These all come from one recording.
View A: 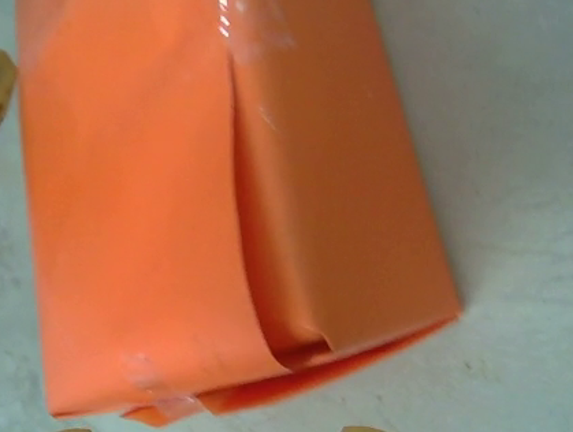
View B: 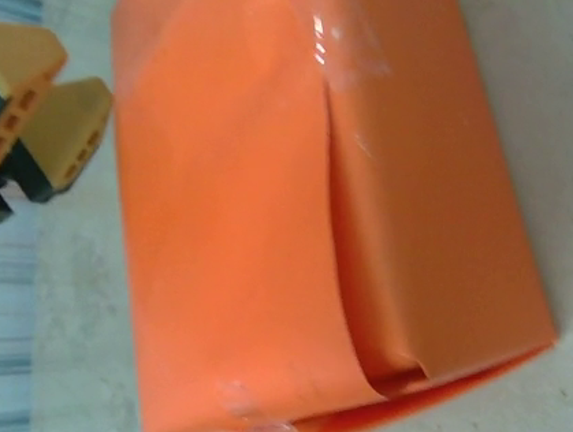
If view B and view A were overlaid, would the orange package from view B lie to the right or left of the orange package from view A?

Right.

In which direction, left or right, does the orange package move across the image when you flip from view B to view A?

Left.

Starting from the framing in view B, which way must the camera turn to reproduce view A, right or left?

Right.

